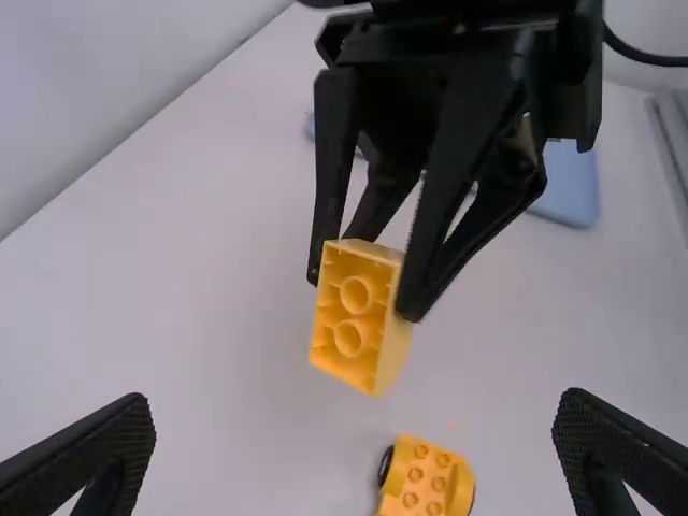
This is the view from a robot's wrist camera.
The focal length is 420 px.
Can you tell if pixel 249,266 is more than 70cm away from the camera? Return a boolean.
false
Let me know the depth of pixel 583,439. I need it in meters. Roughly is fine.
~0.08m
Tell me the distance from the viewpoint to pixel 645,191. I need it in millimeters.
~566mm
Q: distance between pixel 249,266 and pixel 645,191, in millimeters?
~534mm
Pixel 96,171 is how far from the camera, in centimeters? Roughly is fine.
~44cm
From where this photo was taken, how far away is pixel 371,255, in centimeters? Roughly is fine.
~14cm
